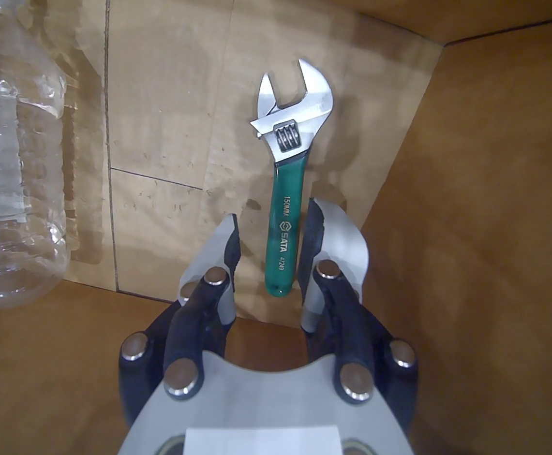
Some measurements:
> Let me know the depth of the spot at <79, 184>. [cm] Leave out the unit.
15.0
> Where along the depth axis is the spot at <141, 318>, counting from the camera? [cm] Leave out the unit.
18.3
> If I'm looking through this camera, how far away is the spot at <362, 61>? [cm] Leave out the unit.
11.6
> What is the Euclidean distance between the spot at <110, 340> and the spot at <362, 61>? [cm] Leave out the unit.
23.7
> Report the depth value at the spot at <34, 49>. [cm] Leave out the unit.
9.5
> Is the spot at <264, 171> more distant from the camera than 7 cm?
yep
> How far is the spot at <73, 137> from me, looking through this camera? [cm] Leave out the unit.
13.5
